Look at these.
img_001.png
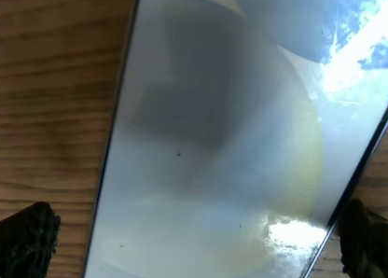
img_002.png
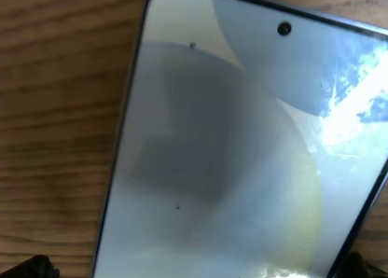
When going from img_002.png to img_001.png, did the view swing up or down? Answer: down
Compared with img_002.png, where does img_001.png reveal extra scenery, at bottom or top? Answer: bottom
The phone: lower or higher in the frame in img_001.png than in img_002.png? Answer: higher
